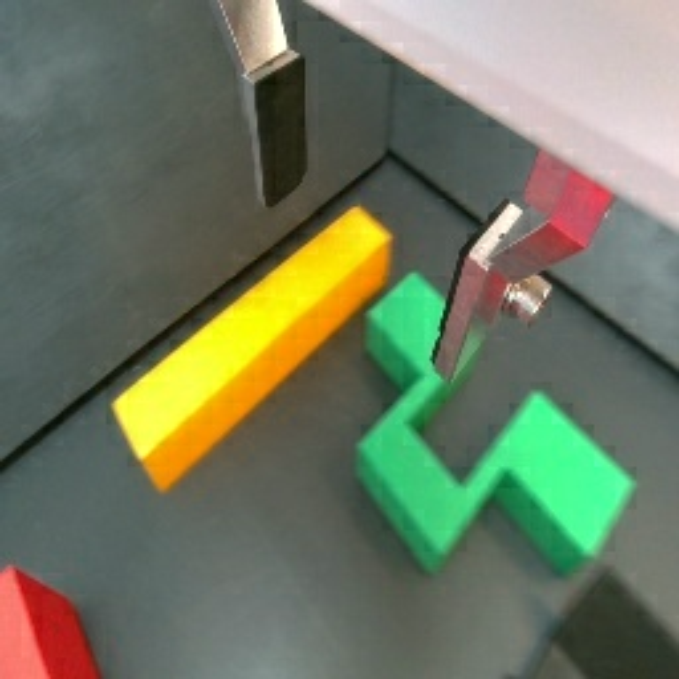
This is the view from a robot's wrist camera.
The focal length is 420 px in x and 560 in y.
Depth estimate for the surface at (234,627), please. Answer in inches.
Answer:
8.7 inches
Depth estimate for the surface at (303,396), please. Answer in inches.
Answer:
11.3 inches
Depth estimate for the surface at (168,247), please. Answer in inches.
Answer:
12.0 inches
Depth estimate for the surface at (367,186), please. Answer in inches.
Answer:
15.4 inches
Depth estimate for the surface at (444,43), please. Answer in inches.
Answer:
2.6 inches
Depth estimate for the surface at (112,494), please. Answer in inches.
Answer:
10.1 inches
